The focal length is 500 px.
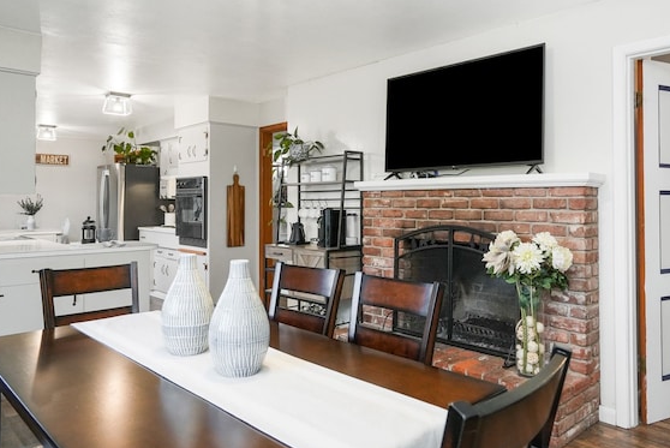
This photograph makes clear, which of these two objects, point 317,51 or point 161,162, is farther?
point 161,162

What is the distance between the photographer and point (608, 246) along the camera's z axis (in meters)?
2.84

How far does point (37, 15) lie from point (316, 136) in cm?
236

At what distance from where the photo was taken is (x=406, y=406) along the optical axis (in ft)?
3.91

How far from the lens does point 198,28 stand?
11.0 ft

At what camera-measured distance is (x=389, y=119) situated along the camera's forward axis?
390 centimetres

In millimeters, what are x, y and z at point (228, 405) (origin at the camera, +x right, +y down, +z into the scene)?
(-255, 435, 1211)

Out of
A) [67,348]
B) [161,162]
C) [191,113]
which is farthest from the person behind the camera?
[161,162]

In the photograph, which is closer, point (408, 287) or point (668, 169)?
point (408, 287)

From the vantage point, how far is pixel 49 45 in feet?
12.2

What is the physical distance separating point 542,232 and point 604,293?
1.68ft

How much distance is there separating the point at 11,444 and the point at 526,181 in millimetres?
3111

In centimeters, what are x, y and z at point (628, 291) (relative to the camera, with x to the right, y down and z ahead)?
(165, 38, 278)

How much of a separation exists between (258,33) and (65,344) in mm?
2452

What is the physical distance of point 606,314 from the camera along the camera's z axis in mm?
2852

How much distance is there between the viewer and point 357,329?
6.16 ft

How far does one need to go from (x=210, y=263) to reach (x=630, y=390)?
13.9ft

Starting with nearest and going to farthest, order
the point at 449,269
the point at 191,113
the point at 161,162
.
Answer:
1. the point at 449,269
2. the point at 191,113
3. the point at 161,162

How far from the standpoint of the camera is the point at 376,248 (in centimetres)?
385

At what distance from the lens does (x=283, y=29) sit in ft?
11.1

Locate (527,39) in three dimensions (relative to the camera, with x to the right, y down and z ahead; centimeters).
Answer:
(124, -119, 316)

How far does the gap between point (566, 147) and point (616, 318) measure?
1.04m

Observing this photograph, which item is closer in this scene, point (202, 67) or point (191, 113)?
point (202, 67)
